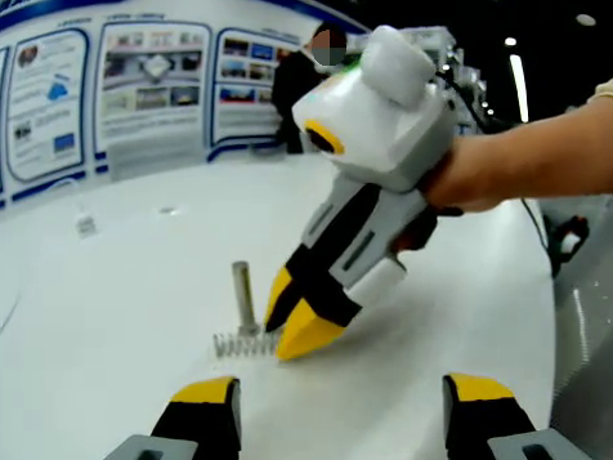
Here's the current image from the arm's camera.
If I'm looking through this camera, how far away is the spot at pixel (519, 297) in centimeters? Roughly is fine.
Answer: 23
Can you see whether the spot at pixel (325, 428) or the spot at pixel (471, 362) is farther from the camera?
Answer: spot at pixel (471, 362)
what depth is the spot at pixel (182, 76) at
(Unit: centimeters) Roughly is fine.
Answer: 179
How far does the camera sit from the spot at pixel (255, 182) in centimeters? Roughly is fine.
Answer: 71
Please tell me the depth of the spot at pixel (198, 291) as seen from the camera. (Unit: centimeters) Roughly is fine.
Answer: 24
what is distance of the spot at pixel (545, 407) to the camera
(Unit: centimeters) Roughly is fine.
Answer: 10
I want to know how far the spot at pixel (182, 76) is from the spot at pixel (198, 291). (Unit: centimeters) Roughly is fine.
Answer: 221
